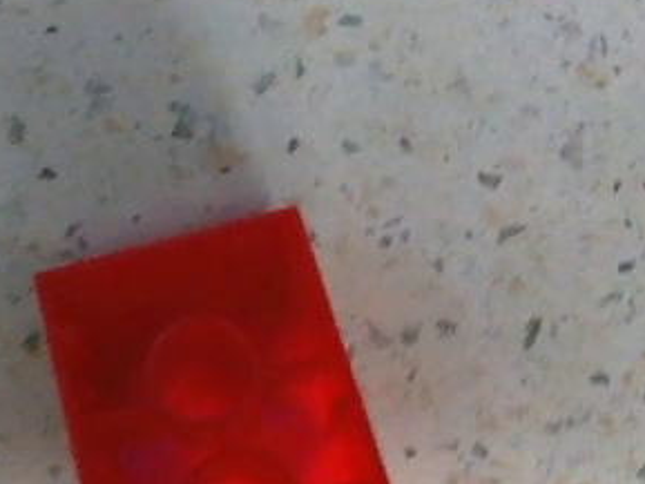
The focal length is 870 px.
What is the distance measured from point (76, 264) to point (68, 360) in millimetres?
12

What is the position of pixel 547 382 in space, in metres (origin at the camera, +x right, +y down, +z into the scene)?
(0.031, 0.020, 0.122)

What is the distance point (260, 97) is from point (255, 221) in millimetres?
16

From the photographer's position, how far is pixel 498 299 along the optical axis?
0.387 ft

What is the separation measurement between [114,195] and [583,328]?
65 millimetres

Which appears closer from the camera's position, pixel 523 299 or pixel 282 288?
pixel 282 288

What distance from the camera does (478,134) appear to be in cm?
11.3

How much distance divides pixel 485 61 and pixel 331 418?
0.160 feet

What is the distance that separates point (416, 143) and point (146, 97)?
3.4 cm

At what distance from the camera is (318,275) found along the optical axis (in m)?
0.10

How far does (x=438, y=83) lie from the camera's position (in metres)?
0.11

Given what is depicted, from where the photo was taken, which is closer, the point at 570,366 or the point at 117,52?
the point at 117,52

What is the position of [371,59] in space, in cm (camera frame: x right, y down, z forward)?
(0.6, -2.2, 10.9)

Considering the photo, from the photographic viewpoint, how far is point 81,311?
9.4 cm

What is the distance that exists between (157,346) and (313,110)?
0.118 feet

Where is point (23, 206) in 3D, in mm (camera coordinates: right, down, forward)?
(-36, -4, 102)

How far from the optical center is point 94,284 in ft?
0.31

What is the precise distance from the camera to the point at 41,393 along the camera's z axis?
0.11 m

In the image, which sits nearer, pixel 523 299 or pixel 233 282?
pixel 233 282

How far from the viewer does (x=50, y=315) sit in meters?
0.09

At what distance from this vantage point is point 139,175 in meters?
0.10
